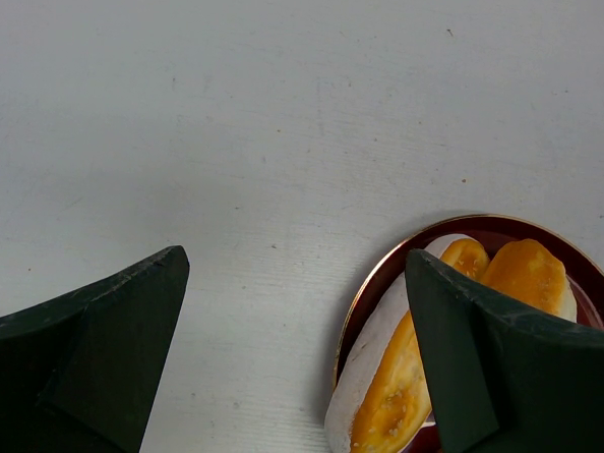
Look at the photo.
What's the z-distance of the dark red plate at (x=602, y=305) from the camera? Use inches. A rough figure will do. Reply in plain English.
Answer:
15 inches or so.
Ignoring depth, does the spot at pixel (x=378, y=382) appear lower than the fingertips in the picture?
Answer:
Yes.
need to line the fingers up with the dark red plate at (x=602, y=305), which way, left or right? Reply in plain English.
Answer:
From what I can see, right.
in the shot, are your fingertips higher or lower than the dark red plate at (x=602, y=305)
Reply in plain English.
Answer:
In the shot, the fingertips appear higher than the dark red plate at (x=602, y=305).
